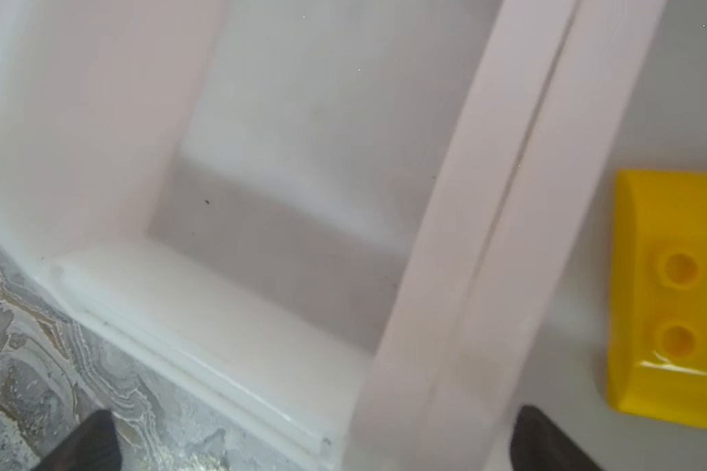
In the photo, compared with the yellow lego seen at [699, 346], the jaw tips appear lower.
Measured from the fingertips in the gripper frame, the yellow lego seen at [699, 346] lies 9 cm to the right, 0 cm up and 2 cm forward.
